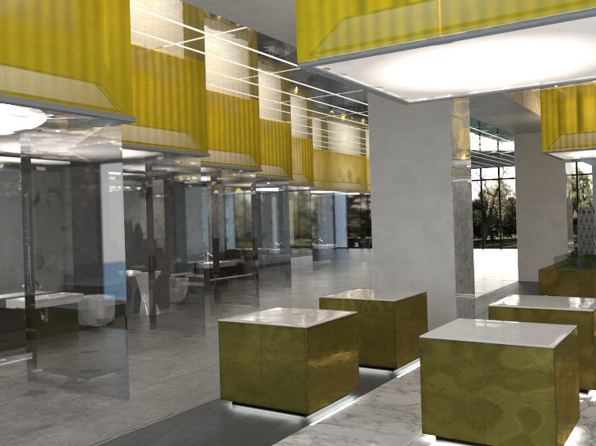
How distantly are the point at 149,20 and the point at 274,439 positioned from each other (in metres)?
7.21

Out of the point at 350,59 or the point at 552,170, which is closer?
the point at 350,59

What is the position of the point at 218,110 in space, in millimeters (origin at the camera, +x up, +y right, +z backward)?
(2964, -2074, -17601)

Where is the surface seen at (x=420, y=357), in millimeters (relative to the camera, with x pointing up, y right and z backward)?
(-1445, 1279, -7627)

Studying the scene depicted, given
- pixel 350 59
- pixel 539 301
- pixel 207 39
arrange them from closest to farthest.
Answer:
pixel 350 59
pixel 539 301
pixel 207 39

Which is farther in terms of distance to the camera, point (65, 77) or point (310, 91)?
point (310, 91)

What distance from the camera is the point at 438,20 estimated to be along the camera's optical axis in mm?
6872

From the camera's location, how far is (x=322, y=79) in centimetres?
1703

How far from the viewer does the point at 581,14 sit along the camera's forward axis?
6327 millimetres

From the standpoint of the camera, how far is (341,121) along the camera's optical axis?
24536 millimetres

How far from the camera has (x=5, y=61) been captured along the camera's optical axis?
23.5 ft

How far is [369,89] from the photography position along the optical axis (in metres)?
9.17

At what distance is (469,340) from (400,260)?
6.71 metres

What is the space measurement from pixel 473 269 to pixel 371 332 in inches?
174

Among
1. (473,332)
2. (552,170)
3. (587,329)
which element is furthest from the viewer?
(552,170)

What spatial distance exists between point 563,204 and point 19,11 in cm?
2231

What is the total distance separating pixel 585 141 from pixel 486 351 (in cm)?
1434

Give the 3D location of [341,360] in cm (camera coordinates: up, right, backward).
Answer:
(-180, 53, -910)

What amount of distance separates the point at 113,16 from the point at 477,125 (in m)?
20.9

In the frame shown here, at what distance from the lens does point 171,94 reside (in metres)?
13.3

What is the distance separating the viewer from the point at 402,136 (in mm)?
14023

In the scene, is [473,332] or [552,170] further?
[552,170]

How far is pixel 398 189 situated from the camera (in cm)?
1408
